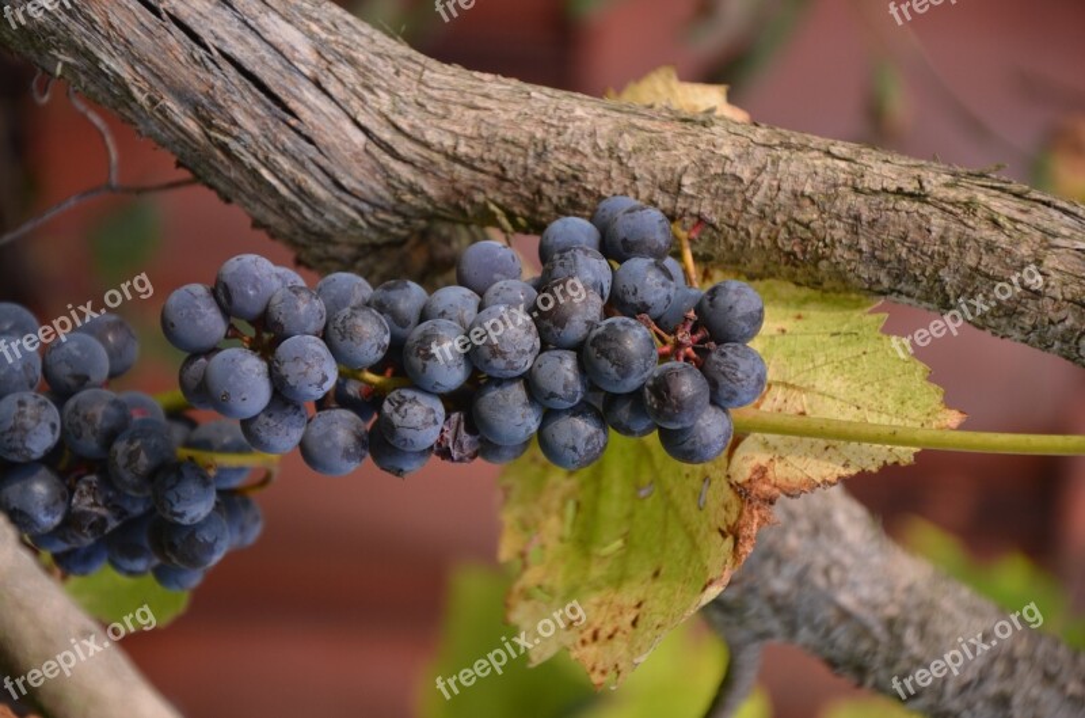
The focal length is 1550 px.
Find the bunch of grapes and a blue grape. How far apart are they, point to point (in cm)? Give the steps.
Bunch of grapes: pixel (476, 352), depth ≈ 31.2 cm
Blue grape: pixel (620, 354), depth ≈ 30.9 cm
Difference in the image plane ≈ 2.9 cm
Depth difference = 31.2 - 30.9 = 0.3 cm
Straight-line distance = √(difference in the image plane² + depth difference²) = √(2.9² + 0.3²) = 2.9 cm
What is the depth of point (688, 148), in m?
0.356
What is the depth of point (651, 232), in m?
0.333
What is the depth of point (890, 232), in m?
0.340
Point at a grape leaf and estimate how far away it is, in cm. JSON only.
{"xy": [704, 509], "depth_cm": 35.6}
